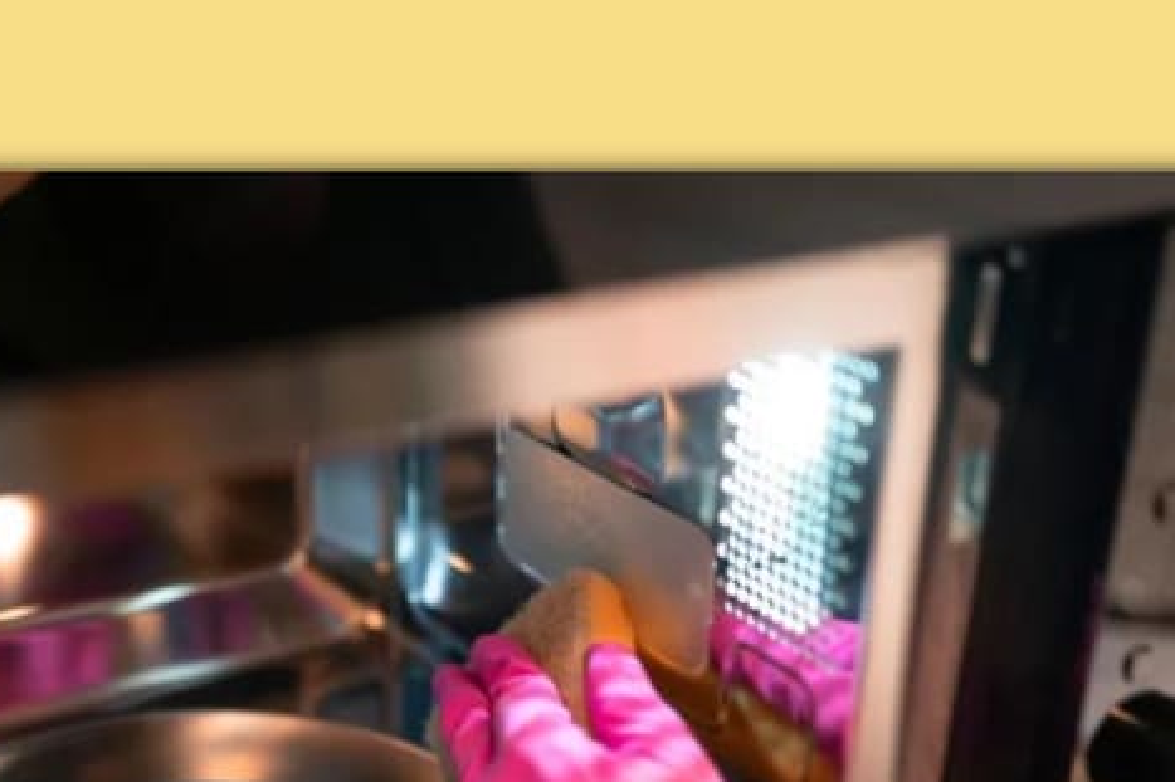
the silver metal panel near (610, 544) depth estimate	1062 mm
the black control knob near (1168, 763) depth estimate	902 mm
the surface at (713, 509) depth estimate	1008 mm
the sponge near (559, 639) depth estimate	1039 mm
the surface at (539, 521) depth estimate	1103 mm
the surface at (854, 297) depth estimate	843 mm
